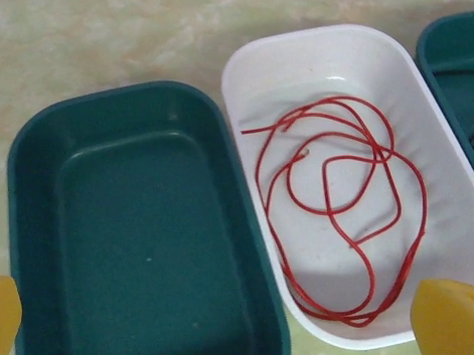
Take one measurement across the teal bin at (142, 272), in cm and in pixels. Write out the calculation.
True size ~ 16.7 cm
Opposite edges: (10, 248), (260, 234)
Size in the image = sqrt((260 - 10)**2 + (248 - 234)**2) = 250 px
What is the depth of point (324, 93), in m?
0.385
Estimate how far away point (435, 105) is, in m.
0.310
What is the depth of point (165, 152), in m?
0.357
